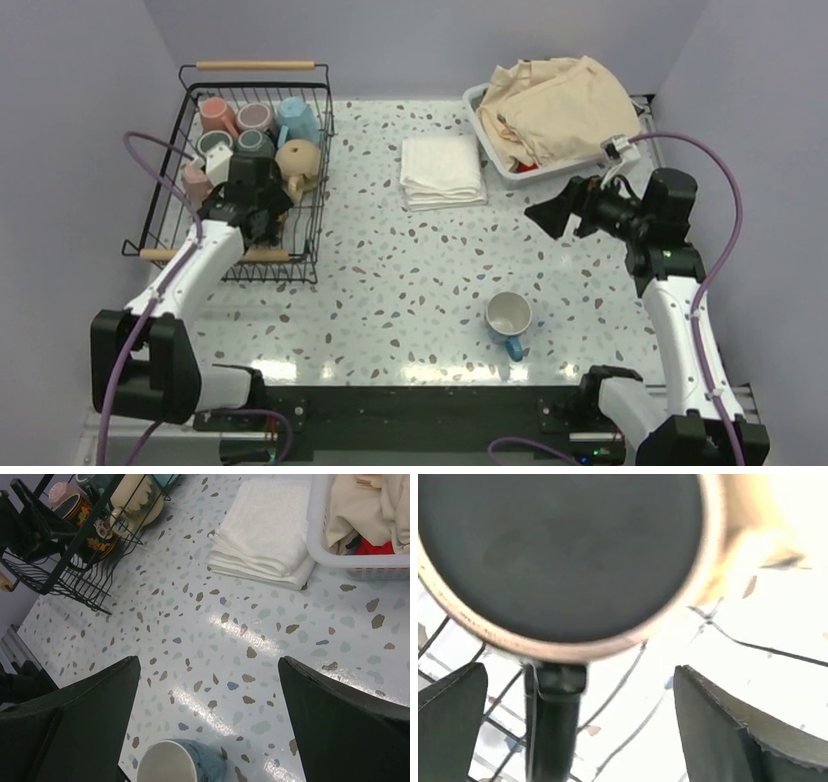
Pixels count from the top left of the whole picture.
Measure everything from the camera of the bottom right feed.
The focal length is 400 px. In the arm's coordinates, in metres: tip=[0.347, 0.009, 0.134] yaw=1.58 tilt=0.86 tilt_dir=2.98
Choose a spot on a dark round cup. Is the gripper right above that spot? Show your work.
Dark round cup: pixel (559, 499)
Spot straight below the gripper: (579, 674)
Error right in the image: about -0.010 m
Error up in the image: about 0.058 m
Image right, in the arm's axes = (cos(yaw), sin(yaw)) = (cos(1.58), sin(1.58)) = (-0.009, 1.000)
Image up, in the arm's axes = (-sin(yaw), cos(yaw)) = (-1.000, -0.009)
Move = error right * image right + error up * image up = -0.010 * (-0.009, 1.000) + 0.058 * (-1.000, -0.009) = (-0.058, -0.011) m
Target = tip + move = (0.347, 0.009) + (-0.058, -0.011) = (0.289, -0.002) m
Distance to move = sqrt((-0.058)^2 + (-0.011)^2) = 0.059 m
Lined up (within 0.02 m)? 0.059 >= 0.02, so no
